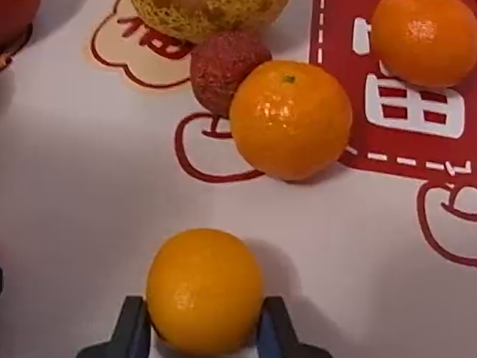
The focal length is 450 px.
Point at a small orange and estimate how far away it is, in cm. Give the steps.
Position in the image: (205, 289)
Edges: (204, 228), (204, 356)
Span in the image = 356 - 228 = 128 px
True span ≈ 3.3 cm
Depth = focal length * true span / span in the image = 450 * 3.3 / 128 = 11.6 cm
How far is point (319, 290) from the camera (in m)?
0.136
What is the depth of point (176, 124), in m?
0.178
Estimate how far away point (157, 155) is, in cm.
17.1
